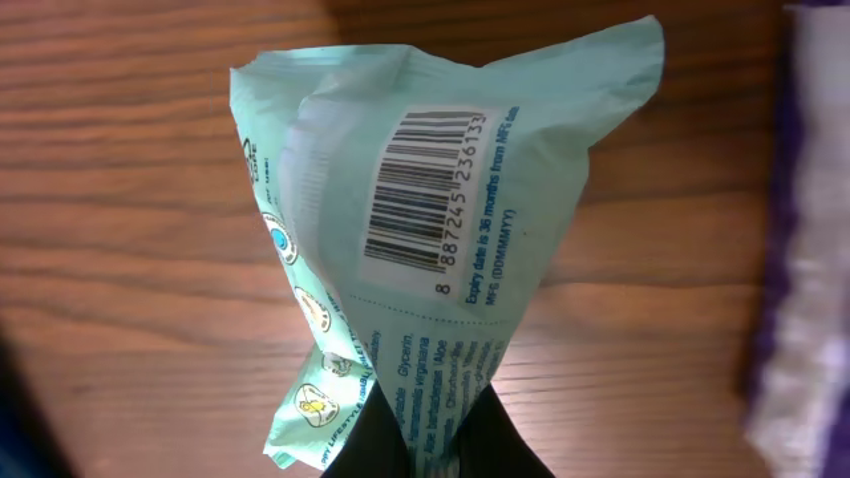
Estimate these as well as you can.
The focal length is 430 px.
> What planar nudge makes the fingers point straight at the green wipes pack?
left: 1.0cm, then up: 4.3cm
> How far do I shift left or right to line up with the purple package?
right: 13.1cm
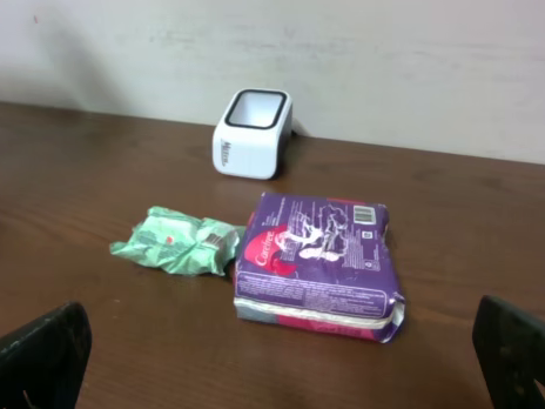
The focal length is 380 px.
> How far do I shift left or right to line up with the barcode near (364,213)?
right: 7.7cm
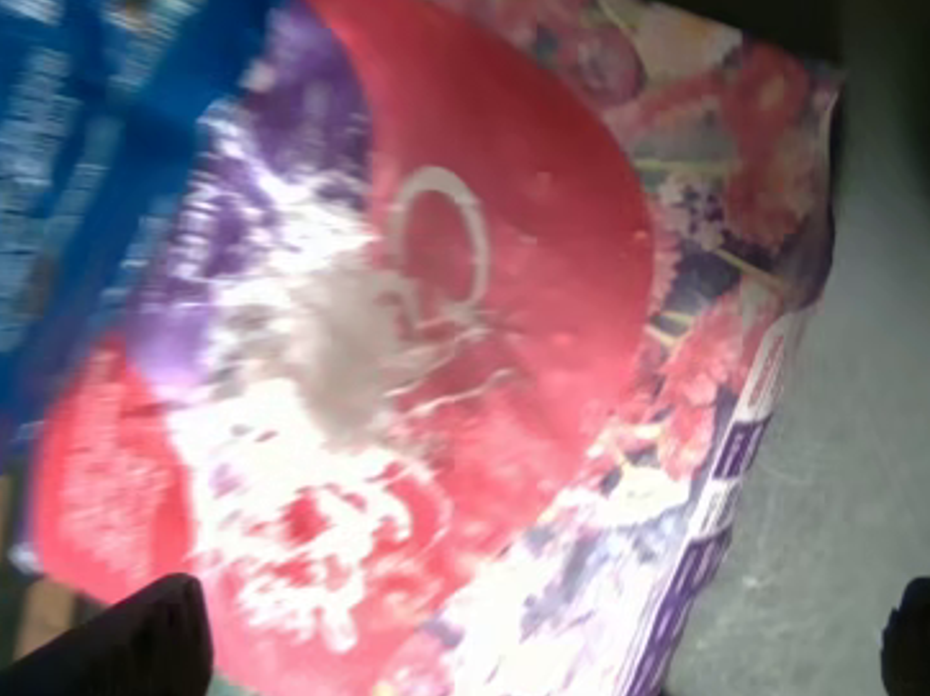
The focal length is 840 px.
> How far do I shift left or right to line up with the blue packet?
left: 6.6cm
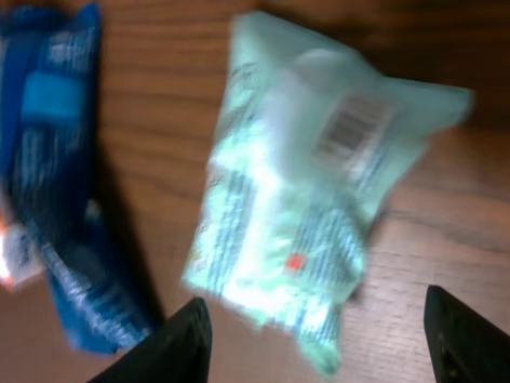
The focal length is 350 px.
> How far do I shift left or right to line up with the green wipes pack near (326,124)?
right: 0.6cm
